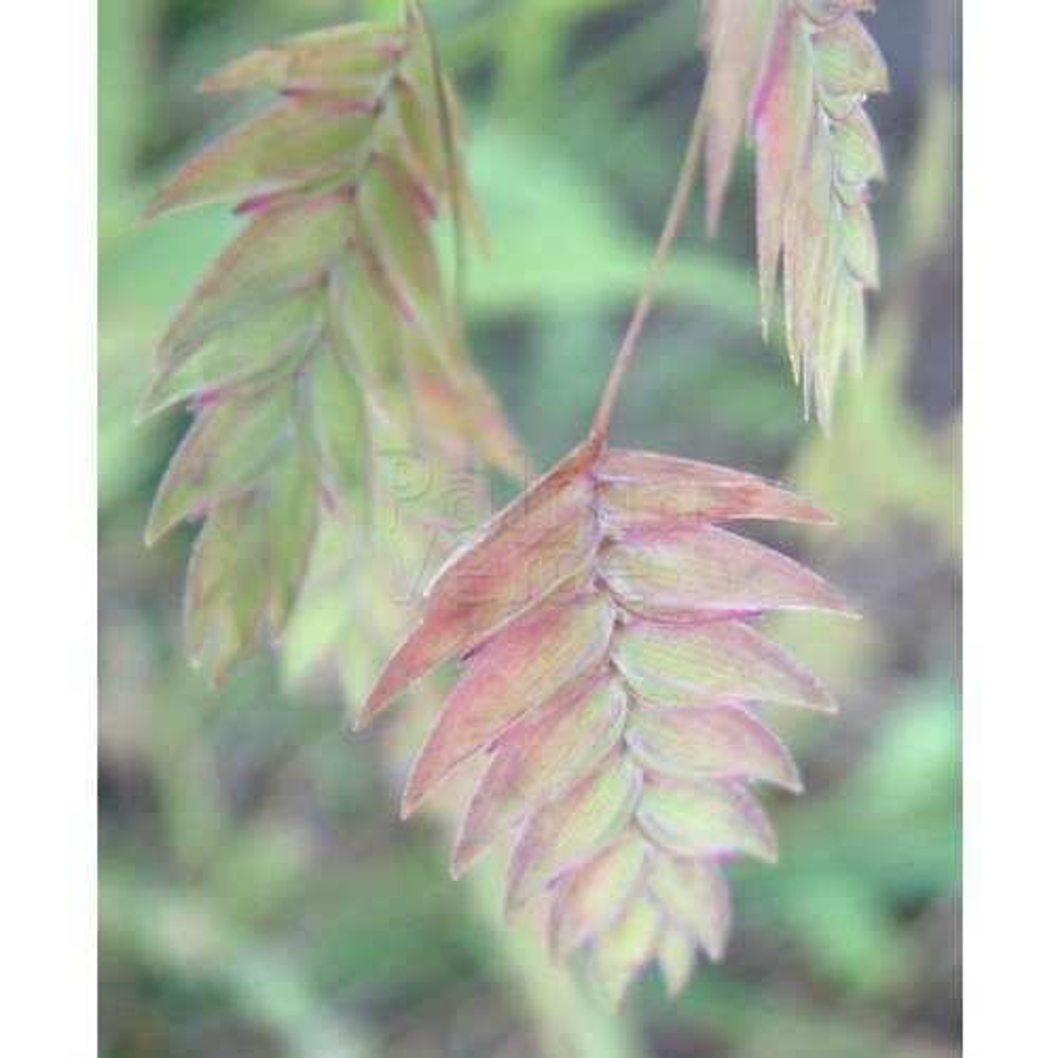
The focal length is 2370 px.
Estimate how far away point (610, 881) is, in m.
0.114
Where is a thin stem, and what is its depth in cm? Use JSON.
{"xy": [654, 274], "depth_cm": 10.4}
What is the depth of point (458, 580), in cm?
10.1
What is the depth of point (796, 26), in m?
0.102
